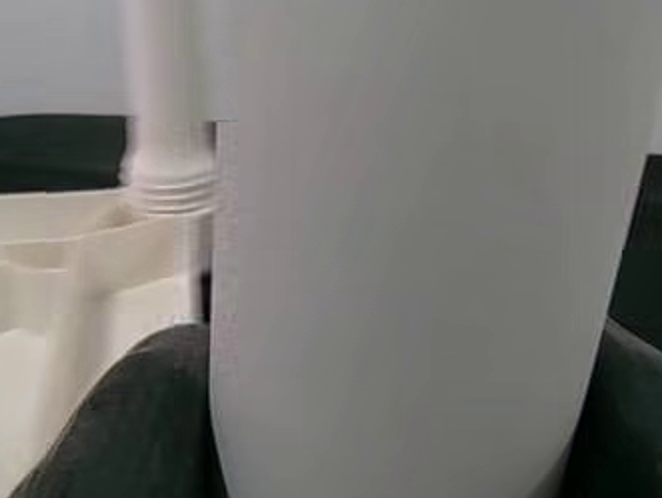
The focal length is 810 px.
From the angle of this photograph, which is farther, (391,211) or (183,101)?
(183,101)

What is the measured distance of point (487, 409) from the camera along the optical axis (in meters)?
0.062

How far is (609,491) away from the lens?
0.066 m

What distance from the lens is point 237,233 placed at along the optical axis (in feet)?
0.210

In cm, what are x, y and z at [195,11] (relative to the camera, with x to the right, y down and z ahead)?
(-6.0, -10.5, 35.5)

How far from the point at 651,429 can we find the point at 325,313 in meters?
0.028

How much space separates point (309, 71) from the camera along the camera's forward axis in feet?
0.190

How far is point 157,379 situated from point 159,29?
31.1 centimetres

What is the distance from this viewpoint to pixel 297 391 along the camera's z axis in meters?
0.062

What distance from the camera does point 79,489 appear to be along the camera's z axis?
59 millimetres

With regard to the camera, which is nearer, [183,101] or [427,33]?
[427,33]

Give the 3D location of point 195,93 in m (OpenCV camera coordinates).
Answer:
(-0.063, -0.071, 0.369)

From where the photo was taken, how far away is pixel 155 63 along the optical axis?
362 mm

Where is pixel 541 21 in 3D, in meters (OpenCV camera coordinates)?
(0.014, -0.016, 0.056)

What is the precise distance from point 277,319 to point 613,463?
30 millimetres

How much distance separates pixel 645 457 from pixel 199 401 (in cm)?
3.7

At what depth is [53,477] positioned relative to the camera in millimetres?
61

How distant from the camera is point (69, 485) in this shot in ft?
0.195

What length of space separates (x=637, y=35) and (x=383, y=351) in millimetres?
30

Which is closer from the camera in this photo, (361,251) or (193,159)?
(361,251)
